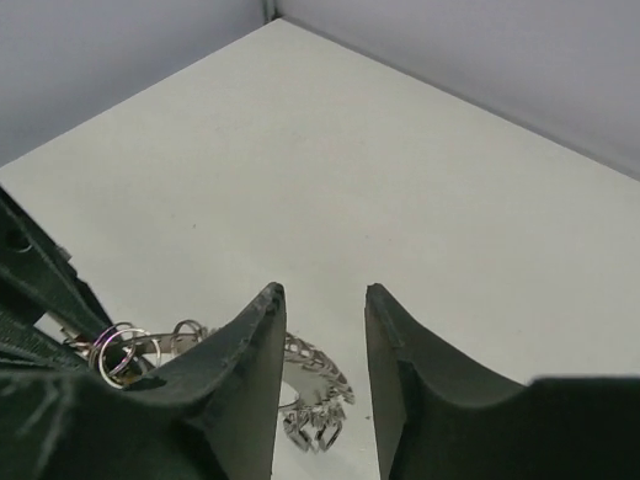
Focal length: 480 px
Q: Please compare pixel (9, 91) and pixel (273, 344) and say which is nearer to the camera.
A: Pixel (273, 344)
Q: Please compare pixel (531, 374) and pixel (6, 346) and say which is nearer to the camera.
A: Pixel (6, 346)
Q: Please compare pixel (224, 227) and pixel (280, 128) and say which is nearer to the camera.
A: Pixel (224, 227)
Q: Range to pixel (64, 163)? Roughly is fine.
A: 667mm
